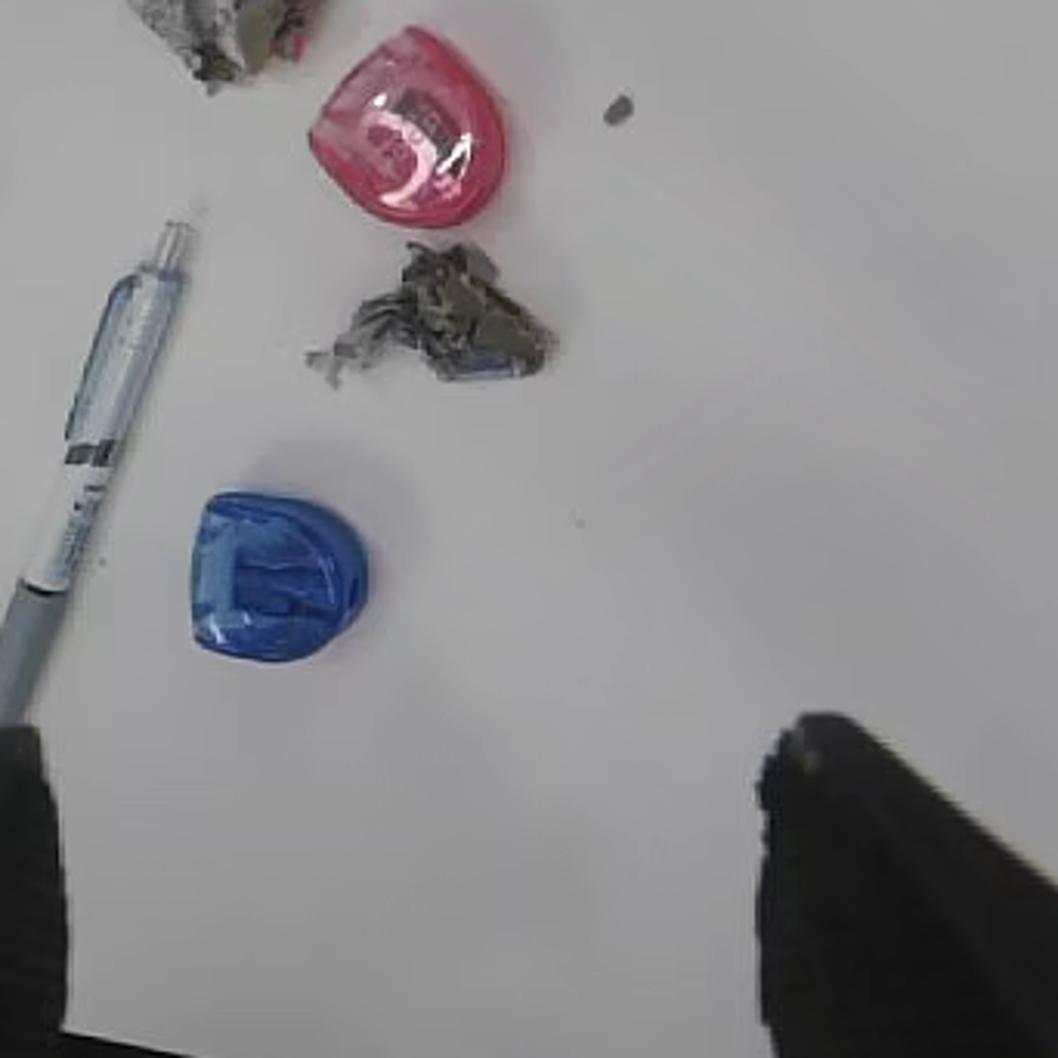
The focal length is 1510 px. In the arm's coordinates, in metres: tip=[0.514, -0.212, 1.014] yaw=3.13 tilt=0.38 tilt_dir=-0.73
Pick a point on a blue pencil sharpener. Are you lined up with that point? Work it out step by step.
Blue pencil sharpener: pixel (276, 567)
Going straight down, the gripper lands at: (677, 384)
Error right in the picture ≈ -0.088 m
Error up in the picture ≈ -0.043 m
Picture right, in the arm's axes = (cos(yaw), sin(yaw)) = (cos(3.13), sin(3.13)) = (-1.000, 0.012)
Picture up, in the arm's axes = (-sin(yaw), cos(yaw)) = (-0.012, -1.000)
Move = error right * picture right + error up * picture up = -0.088 * (-1.000, 0.012) + (-0.043) * (-0.012, -1.000) = (0.089, 0.042) m
Target = tip + move = (0.514, -0.212) + (0.089, 0.042) = (0.603, -0.170) m
Length of the move = sqrt(0.089^2 + 0.042^2) = 0.098 m
Lined up (within 0.02 m)? 0.098 >= 0.02, so no
